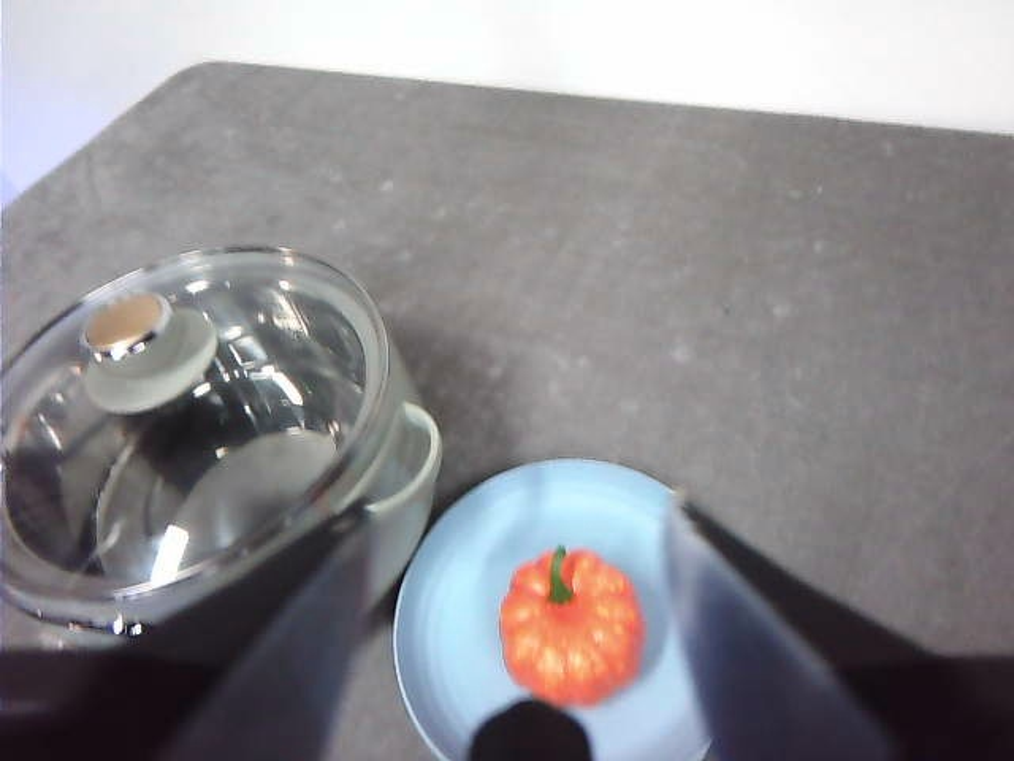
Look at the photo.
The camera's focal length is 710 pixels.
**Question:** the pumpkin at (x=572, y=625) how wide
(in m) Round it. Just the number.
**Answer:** 0.07

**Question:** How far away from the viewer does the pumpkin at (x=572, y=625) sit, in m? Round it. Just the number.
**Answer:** 0.37

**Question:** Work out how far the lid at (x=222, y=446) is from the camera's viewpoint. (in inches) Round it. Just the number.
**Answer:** 20

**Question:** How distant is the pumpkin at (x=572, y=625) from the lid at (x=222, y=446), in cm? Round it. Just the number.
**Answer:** 30

